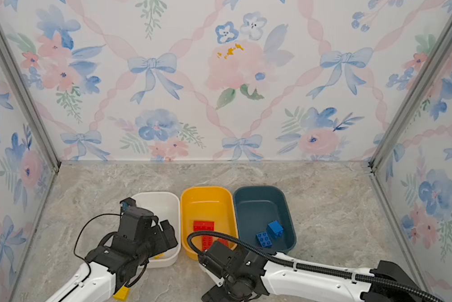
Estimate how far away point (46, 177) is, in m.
1.228
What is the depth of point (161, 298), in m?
0.915
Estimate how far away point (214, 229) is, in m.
1.041
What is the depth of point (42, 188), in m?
1.193
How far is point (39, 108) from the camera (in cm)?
108.7
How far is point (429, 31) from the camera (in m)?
0.897
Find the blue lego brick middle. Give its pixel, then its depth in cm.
(276, 229), 101.9 cm
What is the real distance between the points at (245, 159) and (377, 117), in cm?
46.0
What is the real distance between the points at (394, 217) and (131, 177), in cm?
91.5
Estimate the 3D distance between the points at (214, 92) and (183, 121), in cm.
14.8
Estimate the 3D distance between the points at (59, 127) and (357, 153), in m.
1.073
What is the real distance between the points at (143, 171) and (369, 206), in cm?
78.0
